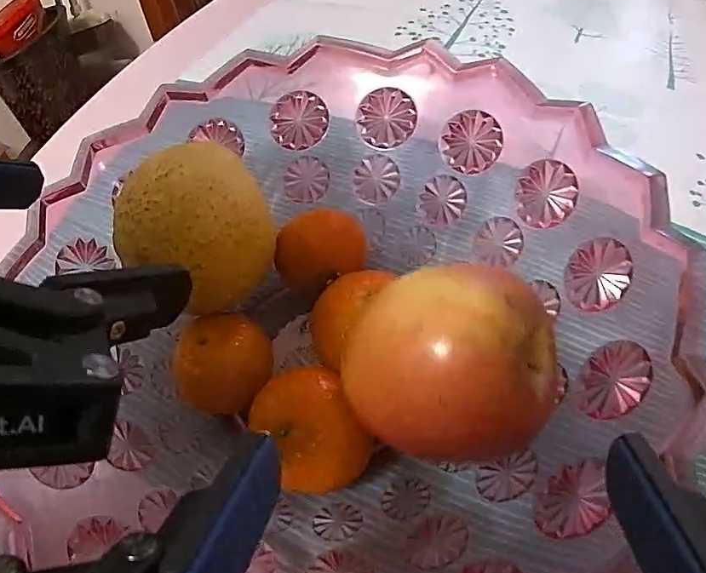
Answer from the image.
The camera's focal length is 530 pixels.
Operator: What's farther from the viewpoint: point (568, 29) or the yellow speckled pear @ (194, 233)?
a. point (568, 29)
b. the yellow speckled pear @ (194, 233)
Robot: a
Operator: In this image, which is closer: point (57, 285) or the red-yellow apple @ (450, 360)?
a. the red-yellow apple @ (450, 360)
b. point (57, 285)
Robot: b
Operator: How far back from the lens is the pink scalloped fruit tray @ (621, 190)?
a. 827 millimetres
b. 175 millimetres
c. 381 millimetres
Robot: b
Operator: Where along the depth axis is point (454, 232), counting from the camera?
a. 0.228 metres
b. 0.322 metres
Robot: a
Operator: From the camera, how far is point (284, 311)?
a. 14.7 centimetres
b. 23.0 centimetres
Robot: b
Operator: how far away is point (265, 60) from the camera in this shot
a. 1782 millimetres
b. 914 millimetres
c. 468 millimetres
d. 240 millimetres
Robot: d
